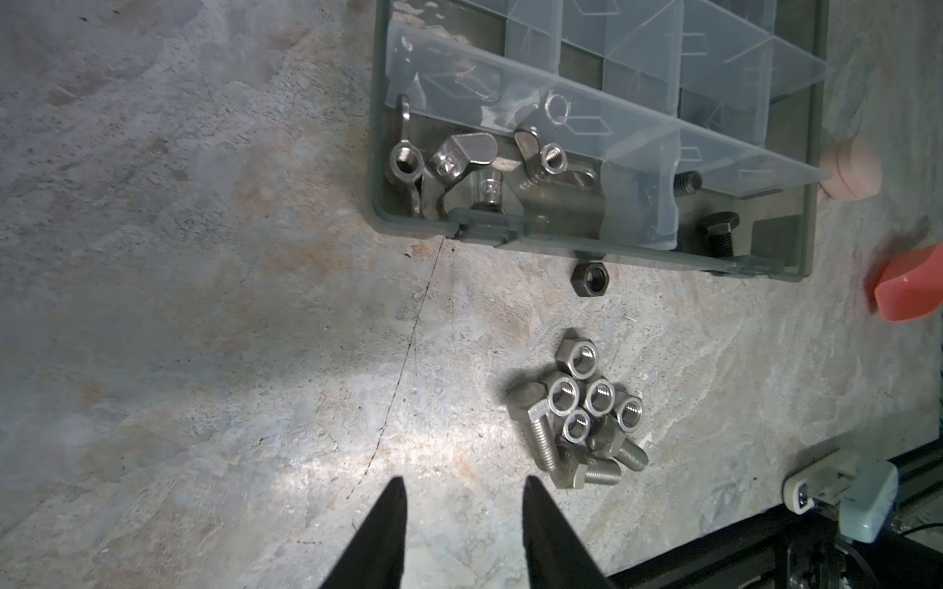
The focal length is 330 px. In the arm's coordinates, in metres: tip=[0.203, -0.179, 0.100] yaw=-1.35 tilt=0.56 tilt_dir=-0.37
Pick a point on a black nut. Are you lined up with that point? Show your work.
Black nut: at (591, 275)
Where the gripper would land: (403, 399)
Offset right in the image ~ 0.125 m
Offset up in the image ~ 0.067 m
Image right, in the arm's axes = (cos(yaw), sin(yaw)) = (cos(-1.35), sin(-1.35)) = (0.219, -0.976)
Image up, in the arm's axes = (-sin(yaw), cos(yaw)) = (0.976, 0.219)
Move = offset right * image right + offset up * image up = 0.125 * (0.219, -0.976) + 0.067 * (0.976, 0.219) = (0.093, -0.107) m
Goal = tip + move = (0.203, -0.179) + (0.093, -0.107) = (0.296, -0.286) m
Distance to move = sqrt(0.093**2 + (-0.107)**2) = 0.142 m
Lined up (within 0.02 m)? 0.142 >= 0.02, so no
